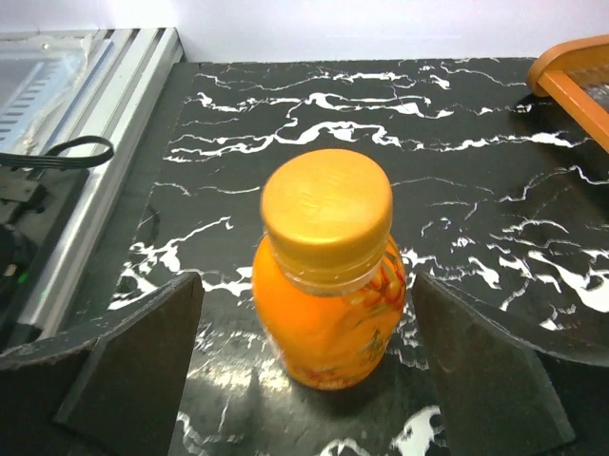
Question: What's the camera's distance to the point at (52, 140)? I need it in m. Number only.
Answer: 0.310

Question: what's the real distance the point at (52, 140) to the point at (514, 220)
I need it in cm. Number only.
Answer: 36.4

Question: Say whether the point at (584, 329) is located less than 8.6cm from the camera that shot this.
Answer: no

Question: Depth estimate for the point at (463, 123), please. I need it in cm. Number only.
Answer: 29.8

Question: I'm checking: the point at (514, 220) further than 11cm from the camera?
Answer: yes

